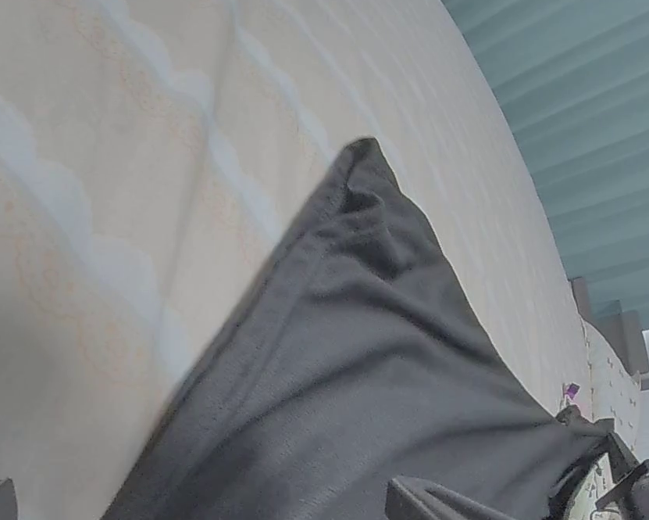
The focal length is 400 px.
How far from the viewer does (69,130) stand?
0.359 feet

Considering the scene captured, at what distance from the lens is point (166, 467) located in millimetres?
104

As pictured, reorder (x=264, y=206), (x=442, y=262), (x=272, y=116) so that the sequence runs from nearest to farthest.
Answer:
1. (x=264, y=206)
2. (x=272, y=116)
3. (x=442, y=262)

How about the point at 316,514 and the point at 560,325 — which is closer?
the point at 316,514

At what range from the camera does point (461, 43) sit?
102.3cm

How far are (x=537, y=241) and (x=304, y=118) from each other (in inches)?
33.64

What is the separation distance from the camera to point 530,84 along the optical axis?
1.400 m

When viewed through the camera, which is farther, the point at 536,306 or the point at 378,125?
the point at 536,306

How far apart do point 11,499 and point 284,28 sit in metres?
0.287

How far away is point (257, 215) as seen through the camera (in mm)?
173

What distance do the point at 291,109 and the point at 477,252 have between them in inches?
11.52

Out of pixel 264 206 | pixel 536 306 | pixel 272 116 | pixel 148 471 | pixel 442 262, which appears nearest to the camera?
pixel 148 471

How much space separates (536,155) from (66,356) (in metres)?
1.767

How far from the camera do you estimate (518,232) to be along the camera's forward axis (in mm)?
713

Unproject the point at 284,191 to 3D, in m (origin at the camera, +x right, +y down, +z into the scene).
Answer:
(-0.018, -0.032, 0.193)

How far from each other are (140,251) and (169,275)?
0.013 meters

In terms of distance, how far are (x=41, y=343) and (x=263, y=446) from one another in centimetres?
8.5

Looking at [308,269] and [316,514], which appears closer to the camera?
[316,514]

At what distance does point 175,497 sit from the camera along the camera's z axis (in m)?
0.103

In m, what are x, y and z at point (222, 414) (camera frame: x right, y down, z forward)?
(-0.032, 0.051, 0.125)

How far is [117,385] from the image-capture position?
102 mm

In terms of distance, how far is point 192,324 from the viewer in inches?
5.10

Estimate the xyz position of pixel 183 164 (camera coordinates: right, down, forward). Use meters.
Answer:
(-0.052, -0.037, 0.146)
